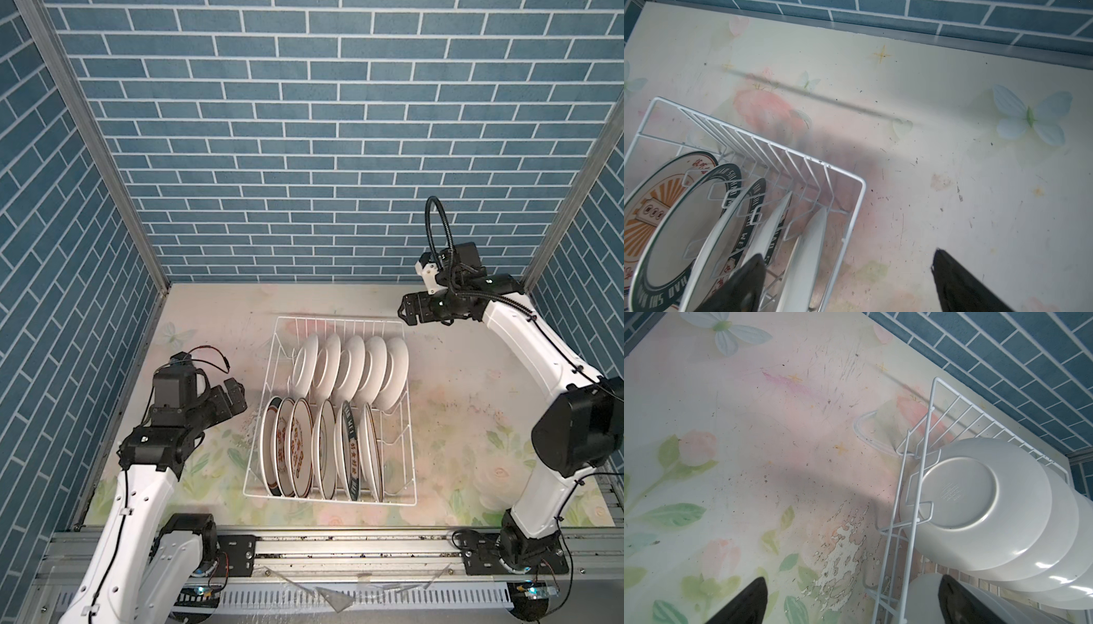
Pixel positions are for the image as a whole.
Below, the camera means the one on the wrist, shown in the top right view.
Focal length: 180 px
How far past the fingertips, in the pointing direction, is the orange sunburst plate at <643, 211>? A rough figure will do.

Roughly 11 cm.

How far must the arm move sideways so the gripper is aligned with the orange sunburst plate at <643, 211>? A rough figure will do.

About 24 cm left, I think.

